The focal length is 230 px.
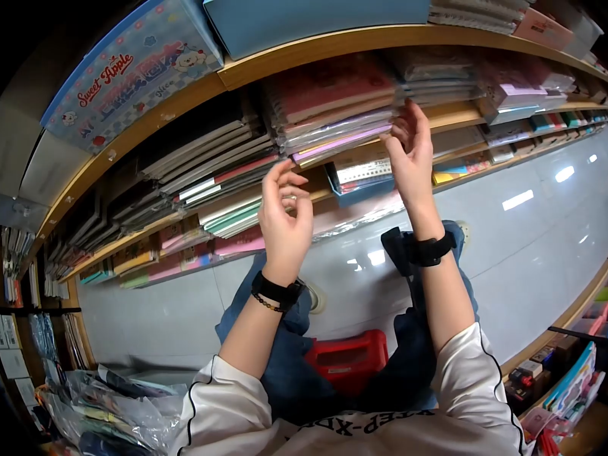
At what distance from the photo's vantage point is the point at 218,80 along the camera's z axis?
14.5 cm

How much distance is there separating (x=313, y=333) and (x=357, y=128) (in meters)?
0.701

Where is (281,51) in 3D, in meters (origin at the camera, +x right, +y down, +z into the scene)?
(-0.018, -0.129, 0.135)

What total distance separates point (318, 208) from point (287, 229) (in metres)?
0.381

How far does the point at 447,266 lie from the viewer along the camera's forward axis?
0.254m

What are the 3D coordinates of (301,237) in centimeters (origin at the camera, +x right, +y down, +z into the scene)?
(-0.2, 1.1, 27.0)

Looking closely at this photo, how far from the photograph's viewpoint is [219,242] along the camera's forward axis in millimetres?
697

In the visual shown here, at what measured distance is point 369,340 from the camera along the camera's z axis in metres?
0.664

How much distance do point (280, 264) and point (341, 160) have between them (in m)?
0.221

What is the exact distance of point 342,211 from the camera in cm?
66.6

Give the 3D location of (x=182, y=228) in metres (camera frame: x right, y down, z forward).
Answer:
(-0.272, 0.001, 0.471)

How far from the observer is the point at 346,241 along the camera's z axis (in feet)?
2.614

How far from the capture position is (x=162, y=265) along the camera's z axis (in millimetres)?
737

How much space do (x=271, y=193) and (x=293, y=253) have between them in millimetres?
75

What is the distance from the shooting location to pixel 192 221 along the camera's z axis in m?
0.459

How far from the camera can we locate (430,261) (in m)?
0.262
